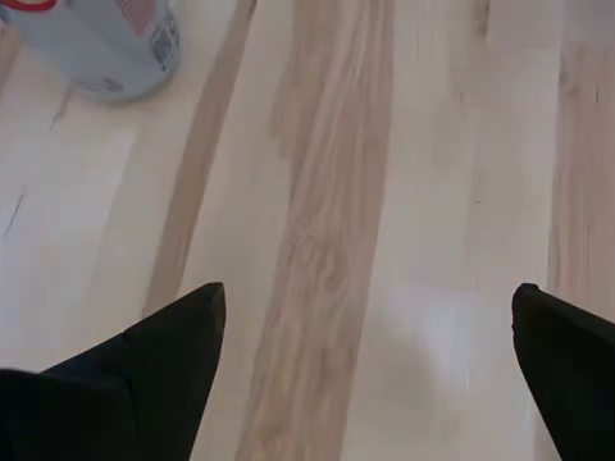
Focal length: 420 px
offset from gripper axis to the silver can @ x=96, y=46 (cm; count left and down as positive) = 11, -7
